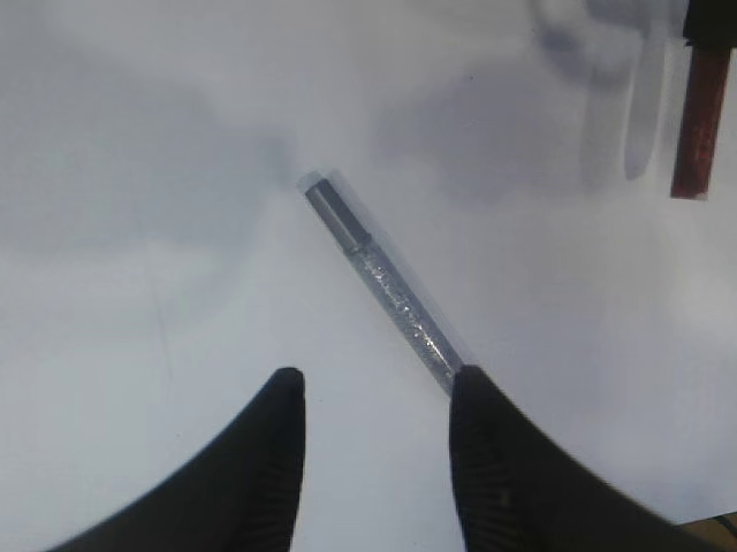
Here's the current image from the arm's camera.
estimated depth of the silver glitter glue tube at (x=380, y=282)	0.241 meters
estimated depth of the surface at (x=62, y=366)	0.234 meters
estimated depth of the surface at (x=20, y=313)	0.228 meters
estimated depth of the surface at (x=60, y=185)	0.224 meters
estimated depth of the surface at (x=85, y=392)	0.237 meters
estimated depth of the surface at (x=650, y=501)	0.292 meters
